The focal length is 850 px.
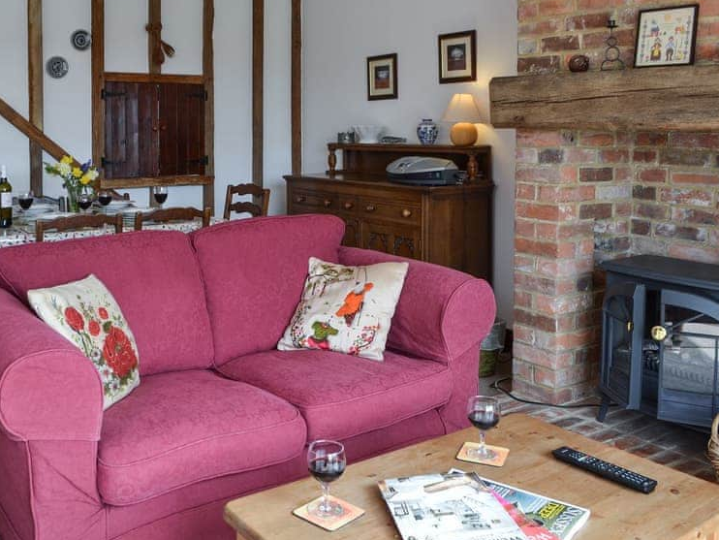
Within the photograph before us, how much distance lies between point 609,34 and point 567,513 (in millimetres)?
2309

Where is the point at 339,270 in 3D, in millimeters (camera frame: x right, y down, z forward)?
(-80, 4, 3396)

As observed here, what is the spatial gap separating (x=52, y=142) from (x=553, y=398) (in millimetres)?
3975

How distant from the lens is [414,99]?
5650mm

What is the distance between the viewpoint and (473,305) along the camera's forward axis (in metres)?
3.18

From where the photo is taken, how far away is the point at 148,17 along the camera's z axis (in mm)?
6228

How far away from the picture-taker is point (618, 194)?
404 centimetres

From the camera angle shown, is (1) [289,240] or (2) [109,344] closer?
(2) [109,344]

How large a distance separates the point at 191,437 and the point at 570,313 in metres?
2.15

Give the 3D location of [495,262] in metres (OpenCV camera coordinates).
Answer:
(0.82, -0.05, 5.12)

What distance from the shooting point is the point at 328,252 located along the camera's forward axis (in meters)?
3.59

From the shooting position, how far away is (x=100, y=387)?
229 cm

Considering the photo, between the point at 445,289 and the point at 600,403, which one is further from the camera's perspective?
the point at 600,403

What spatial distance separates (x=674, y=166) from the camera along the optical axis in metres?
3.84

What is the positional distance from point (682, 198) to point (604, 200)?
345 millimetres

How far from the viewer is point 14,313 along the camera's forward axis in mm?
2525

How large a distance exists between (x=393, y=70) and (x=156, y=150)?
6.36 ft

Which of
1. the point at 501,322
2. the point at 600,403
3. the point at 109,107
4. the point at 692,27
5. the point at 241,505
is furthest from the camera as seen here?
the point at 109,107

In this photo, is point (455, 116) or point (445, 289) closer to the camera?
point (445, 289)

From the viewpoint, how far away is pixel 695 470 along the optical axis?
3284 mm

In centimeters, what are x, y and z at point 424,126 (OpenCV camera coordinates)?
(42, -92, 541)

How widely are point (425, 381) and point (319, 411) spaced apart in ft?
1.57

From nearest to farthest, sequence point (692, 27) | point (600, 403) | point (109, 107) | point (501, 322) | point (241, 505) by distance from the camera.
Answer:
point (241, 505) < point (692, 27) < point (600, 403) < point (501, 322) < point (109, 107)
